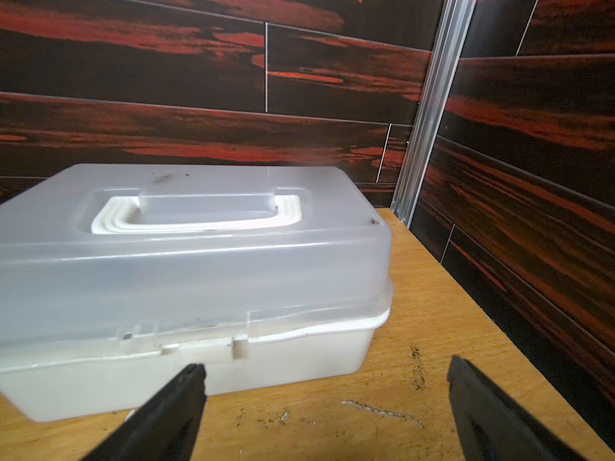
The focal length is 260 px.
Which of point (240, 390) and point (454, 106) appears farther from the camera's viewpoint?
point (454, 106)

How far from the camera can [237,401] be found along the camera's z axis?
0.665 feet

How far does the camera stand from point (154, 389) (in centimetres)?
19.2

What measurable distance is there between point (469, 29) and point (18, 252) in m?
0.55

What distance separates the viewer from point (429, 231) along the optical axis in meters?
0.48

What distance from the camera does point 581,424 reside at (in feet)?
0.67

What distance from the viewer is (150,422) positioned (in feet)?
0.23

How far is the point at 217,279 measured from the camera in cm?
16.9

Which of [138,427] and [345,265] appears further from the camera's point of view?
[345,265]

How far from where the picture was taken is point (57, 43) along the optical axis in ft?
1.12

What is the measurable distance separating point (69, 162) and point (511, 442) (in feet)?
1.84

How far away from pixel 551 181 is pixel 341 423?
32.4cm

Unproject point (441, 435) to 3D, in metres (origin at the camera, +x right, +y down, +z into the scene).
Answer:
(0.101, 0.143, 0.190)

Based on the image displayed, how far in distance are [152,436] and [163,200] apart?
0.17m

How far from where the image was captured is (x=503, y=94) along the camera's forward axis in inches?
13.15

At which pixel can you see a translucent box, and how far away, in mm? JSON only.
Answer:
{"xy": [167, 271], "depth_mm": 162}

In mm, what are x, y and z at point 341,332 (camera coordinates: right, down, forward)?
(26, 71, 193)
